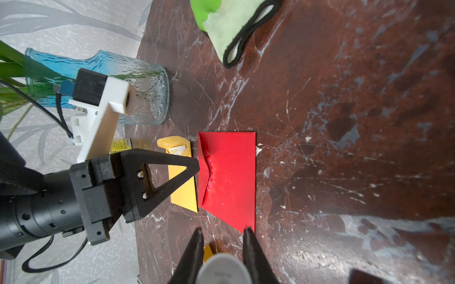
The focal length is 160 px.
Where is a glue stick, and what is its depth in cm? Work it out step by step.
Position in the image: (222, 269)
Opposite edges: (200, 268), (246, 268)
Apparent span = 246 - 200 = 46 px
Physical span: about 1.9 cm
Distance = focal length * physical span / apparent span = 160 * 1.9 / 46 = 6.6 cm
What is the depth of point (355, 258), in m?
0.109
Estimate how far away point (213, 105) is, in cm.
22.1
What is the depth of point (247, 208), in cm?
17.9
